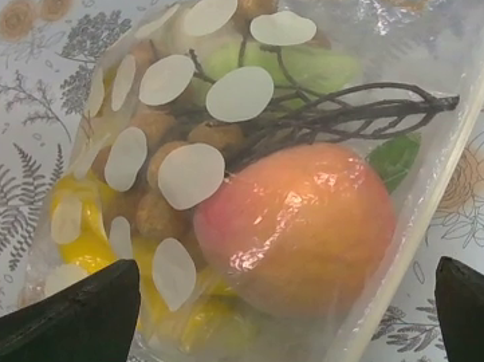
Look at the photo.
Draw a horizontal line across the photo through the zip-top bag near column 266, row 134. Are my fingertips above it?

No.

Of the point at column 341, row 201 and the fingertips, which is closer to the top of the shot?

The point at column 341, row 201.

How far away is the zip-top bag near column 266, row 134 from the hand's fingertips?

7.7 centimetres.

